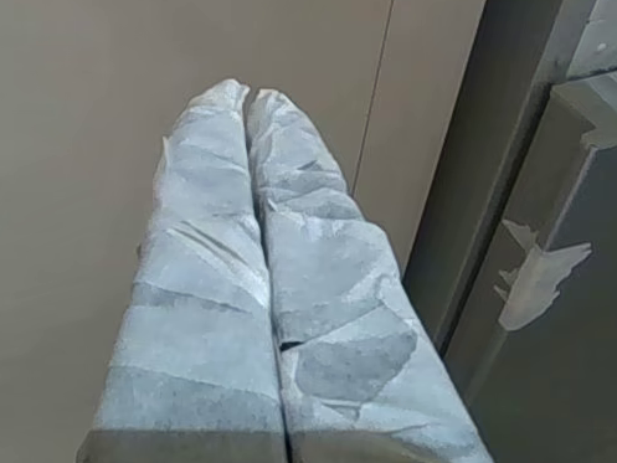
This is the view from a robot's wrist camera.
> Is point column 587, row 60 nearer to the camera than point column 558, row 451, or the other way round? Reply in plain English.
Point column 587, row 60 is closer.
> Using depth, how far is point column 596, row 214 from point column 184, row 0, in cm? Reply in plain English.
Around 31.1 cm.
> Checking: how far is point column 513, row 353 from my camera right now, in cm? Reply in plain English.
The depth is 67.4 cm.
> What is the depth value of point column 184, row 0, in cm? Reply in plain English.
It's roughly 38.8 cm from the lens.
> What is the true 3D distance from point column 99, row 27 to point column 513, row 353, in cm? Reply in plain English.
I get 43.7 cm.
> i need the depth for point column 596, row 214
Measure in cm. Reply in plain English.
The depth is 55.5 cm.
